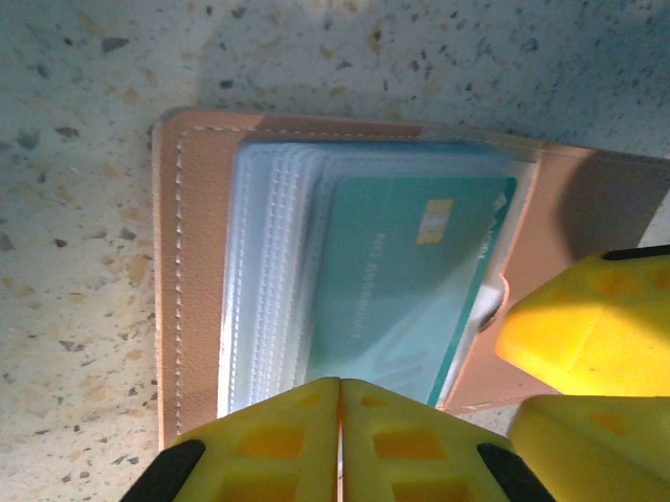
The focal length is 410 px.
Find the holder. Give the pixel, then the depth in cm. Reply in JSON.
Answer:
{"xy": [194, 261], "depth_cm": 7.4}

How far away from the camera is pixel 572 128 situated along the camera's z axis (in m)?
0.14

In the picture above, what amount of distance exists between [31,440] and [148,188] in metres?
0.06

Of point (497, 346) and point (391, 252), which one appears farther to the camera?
point (497, 346)

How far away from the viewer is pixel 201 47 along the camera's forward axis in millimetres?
65

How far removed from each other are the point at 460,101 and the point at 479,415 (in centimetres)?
12.9

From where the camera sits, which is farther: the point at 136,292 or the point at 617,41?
the point at 617,41

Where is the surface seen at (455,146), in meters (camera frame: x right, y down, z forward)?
(0.029, -0.024, 0.096)

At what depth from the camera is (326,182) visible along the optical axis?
0.07 metres

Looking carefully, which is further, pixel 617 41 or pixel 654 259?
pixel 617 41

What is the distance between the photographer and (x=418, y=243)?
91 millimetres

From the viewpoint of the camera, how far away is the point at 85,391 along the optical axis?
0.264 ft

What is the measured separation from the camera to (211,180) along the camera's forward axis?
69mm

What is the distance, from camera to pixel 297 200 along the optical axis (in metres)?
0.07

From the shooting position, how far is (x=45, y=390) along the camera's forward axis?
0.08 metres

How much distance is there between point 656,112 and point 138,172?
20.3 centimetres

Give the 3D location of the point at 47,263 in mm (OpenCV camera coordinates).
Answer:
(-47, 2, 66)

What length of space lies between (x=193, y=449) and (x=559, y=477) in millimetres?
65
